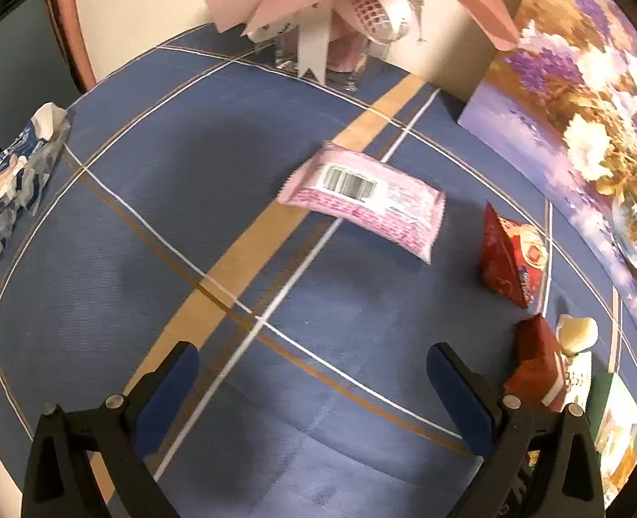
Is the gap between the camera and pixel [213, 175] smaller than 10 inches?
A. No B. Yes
B
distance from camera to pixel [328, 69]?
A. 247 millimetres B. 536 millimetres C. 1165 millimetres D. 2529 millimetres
A
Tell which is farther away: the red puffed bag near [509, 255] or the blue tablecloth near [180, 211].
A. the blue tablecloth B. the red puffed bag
A
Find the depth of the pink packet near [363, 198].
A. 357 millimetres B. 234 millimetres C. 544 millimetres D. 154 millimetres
D
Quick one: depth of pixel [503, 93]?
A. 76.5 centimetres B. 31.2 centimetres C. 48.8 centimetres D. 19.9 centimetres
D
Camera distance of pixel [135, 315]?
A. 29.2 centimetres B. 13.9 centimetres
B
